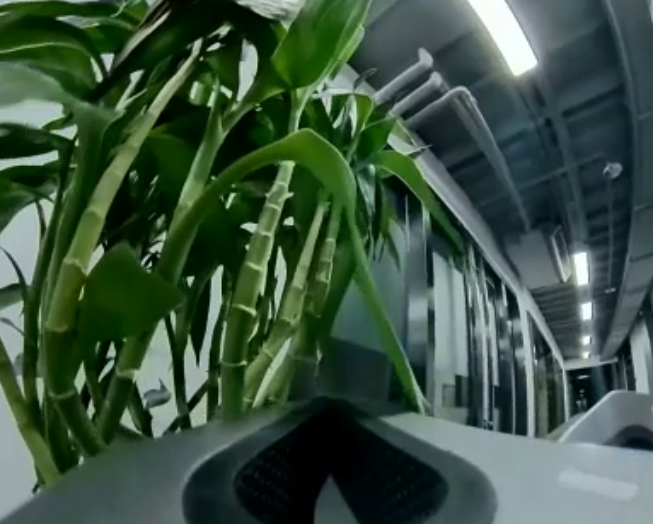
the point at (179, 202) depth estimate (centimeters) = 15.8
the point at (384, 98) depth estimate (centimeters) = 156.8
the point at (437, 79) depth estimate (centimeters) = 139.9
